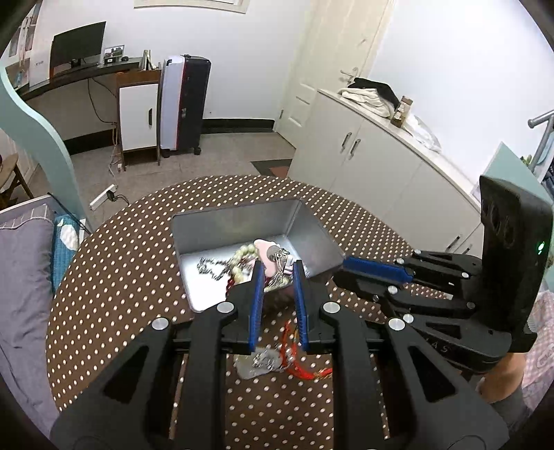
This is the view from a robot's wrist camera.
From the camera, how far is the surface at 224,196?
That's 30.4 cm.

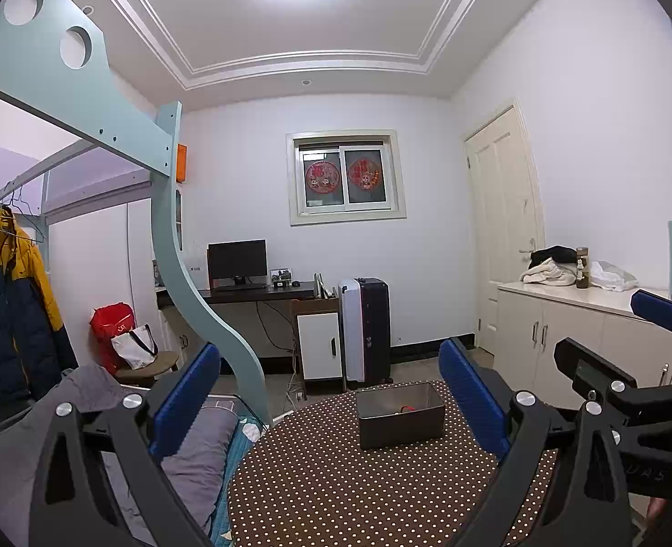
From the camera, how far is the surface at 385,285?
That's 187.4 cm.

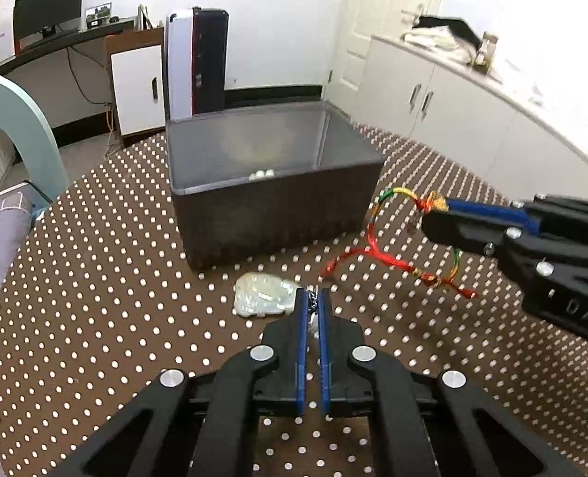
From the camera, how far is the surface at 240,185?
That's 15.0 cm.

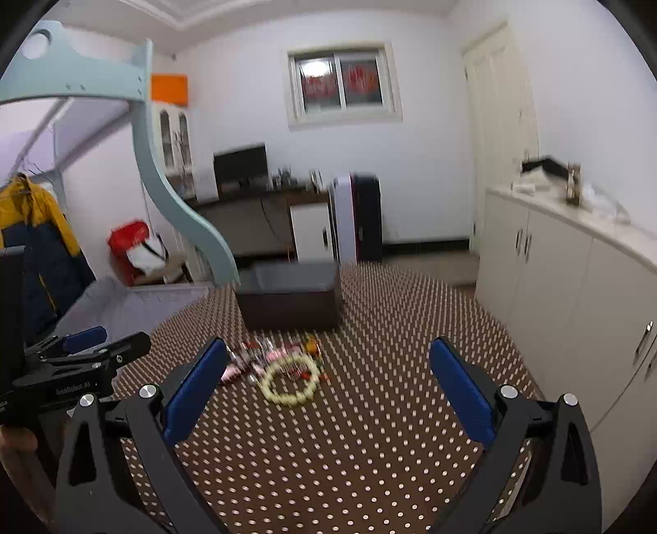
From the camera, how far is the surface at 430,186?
That's 211.0 cm.

